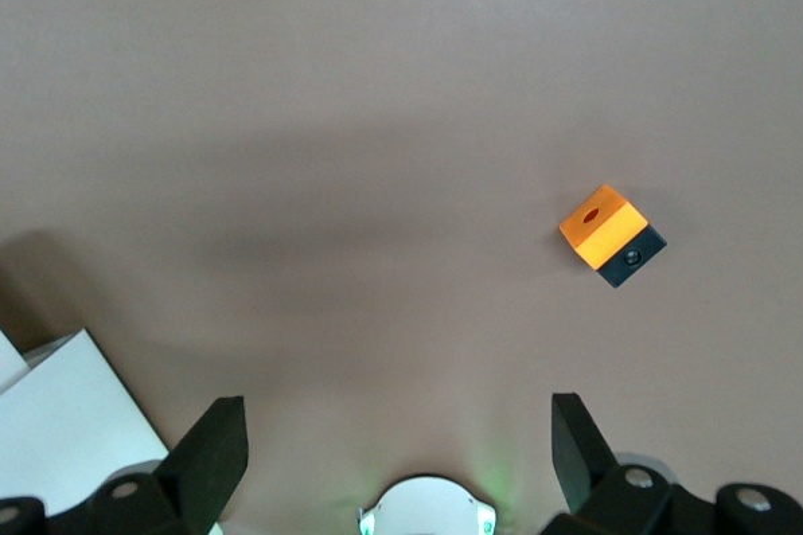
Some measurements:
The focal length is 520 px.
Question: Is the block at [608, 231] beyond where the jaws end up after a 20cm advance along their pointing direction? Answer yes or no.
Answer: Yes.

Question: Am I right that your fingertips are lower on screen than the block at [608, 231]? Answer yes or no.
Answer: Yes.

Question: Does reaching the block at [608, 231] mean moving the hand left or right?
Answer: Right, I think.

